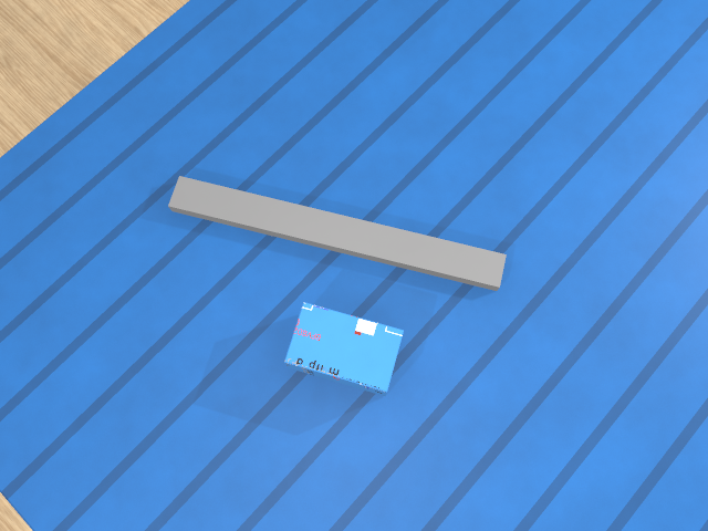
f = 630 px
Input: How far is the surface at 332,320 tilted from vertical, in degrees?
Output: 90°
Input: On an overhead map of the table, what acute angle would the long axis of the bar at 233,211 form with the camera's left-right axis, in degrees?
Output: 15°
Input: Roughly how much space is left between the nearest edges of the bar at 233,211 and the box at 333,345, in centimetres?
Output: 5.6 cm
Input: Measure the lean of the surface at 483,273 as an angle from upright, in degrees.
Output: 90°
